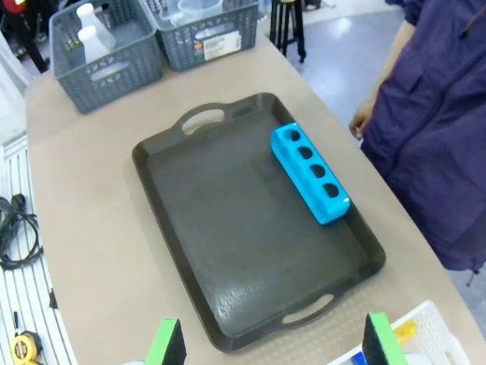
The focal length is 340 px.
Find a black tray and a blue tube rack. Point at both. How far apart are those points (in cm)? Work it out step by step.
Black tray: pixel (240, 240), depth: about 52.3 cm
Blue tube rack: pixel (311, 174), depth: about 51.1 cm
Gap in the image plane: about 14.8 cm
Depth gap = 52.3 - 51.1 = 1.2 cm
Distance = sqrt(gap in the image plane^2 + depth gap^2) = sqrt(14.8^2 + 1.2^2) = 14.8 cm
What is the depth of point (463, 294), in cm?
140.2
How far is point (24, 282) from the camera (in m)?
0.621
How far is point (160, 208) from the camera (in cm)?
53.4
